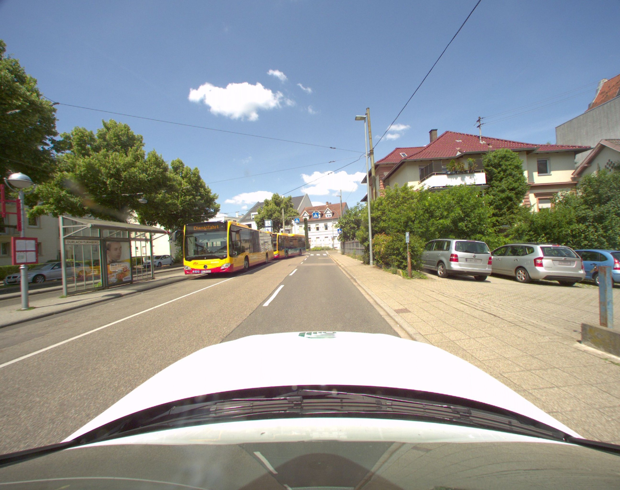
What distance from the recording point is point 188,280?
11.9 m

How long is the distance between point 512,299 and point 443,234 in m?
7.94

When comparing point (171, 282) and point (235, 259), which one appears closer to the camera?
point (171, 282)

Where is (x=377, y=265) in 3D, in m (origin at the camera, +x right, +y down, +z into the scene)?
(3.51, 1.19, 12.95)

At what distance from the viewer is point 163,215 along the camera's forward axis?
30.8 metres

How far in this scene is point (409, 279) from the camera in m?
8.70

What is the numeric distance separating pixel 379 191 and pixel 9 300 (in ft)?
56.5

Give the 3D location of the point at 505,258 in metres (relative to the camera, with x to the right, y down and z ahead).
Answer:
(8.67, 0.66, 10.52)

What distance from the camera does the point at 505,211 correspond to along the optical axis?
1486cm

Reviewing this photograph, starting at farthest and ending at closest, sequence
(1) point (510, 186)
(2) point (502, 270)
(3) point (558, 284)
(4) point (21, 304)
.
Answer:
(1) point (510, 186)
(2) point (502, 270)
(3) point (558, 284)
(4) point (21, 304)

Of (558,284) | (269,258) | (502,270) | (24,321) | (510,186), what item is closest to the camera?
(24,321)

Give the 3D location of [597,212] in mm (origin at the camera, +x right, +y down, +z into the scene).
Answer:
(15556, -1683, 12765)

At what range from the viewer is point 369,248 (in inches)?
553

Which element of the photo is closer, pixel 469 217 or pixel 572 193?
pixel 469 217

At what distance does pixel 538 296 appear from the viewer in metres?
6.26

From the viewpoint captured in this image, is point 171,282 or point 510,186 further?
point 510,186

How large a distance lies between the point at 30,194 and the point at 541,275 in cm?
1709

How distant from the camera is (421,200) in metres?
13.5

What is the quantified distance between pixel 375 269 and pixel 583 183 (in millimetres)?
13976

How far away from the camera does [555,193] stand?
14.4m

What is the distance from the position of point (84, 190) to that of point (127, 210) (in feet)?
14.5

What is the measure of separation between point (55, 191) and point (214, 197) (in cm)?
1501

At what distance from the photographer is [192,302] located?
663 centimetres
